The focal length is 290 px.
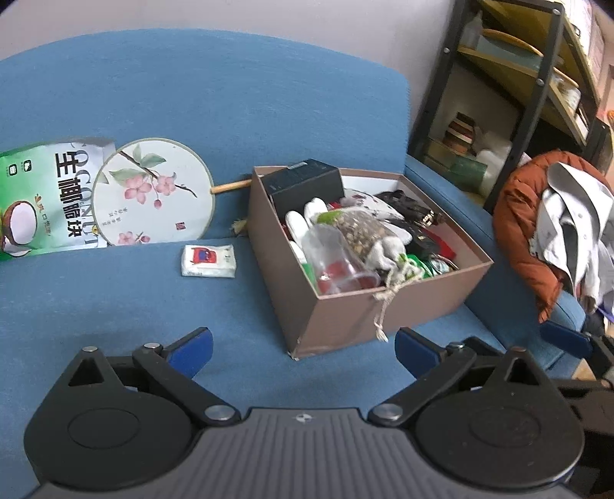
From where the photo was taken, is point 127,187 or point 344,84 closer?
point 127,187

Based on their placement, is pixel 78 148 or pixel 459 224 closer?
pixel 78 148

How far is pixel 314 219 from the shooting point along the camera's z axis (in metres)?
0.339

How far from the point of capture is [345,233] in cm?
31.1

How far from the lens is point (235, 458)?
4.5 centimetres

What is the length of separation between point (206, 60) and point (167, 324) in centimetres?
37.9

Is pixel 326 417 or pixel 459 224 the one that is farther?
pixel 459 224

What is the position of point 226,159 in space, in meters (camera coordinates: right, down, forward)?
(-0.117, -0.156, 0.411)

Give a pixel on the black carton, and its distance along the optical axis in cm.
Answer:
[307, 184], 35.2 cm

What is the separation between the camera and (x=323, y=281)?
0.309 metres

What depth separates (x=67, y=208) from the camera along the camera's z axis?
322 mm

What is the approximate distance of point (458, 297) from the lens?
383mm

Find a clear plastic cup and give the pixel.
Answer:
(338, 265)

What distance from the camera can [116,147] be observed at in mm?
323

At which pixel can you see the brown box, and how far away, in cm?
[345, 318], 28.6 cm

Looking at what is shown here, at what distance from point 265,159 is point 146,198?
0.199 m

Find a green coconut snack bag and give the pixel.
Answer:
[34, 203]

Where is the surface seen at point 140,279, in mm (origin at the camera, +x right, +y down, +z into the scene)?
(-220, 26, 344)

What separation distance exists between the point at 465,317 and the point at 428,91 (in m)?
0.560

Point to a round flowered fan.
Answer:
[153,190]

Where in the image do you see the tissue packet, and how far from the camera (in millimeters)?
[208, 261], 377 millimeters

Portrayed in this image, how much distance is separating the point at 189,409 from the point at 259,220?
1.136ft

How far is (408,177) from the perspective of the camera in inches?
22.20
